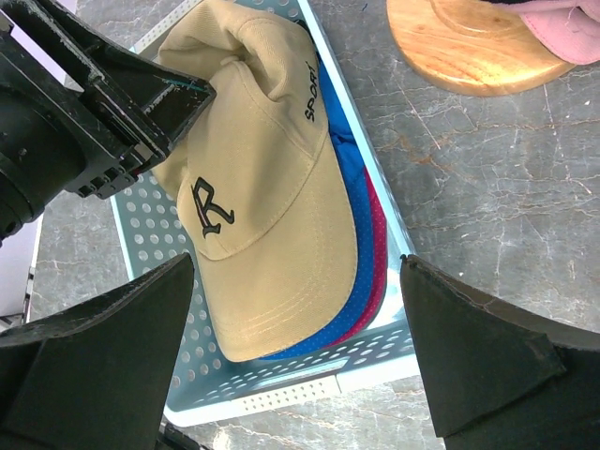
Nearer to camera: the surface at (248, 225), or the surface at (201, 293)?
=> The surface at (248, 225).
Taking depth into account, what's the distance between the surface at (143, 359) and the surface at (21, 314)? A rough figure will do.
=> 60 centimeters.
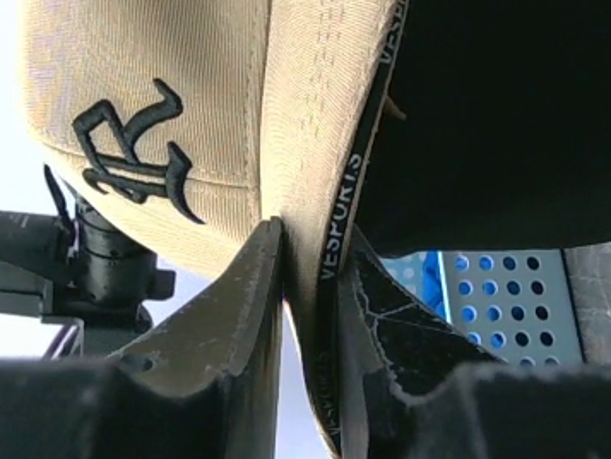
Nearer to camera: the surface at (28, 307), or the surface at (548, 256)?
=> The surface at (548, 256).
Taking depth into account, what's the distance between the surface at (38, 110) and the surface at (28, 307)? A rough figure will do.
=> 34 centimeters.
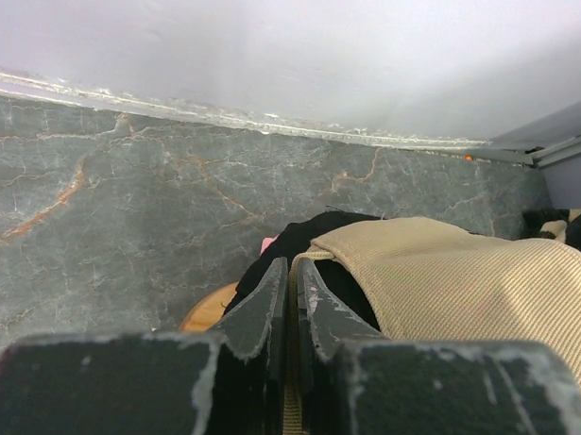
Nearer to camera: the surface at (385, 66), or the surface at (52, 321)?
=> The surface at (52, 321).
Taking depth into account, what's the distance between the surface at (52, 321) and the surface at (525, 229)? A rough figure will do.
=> 66 centimeters.
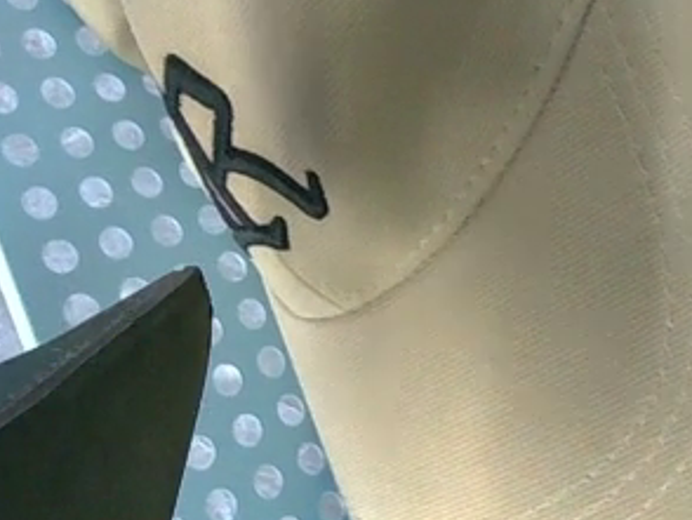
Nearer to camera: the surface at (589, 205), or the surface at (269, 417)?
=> The surface at (589, 205).
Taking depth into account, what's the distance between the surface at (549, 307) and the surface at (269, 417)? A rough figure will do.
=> 11 centimeters.
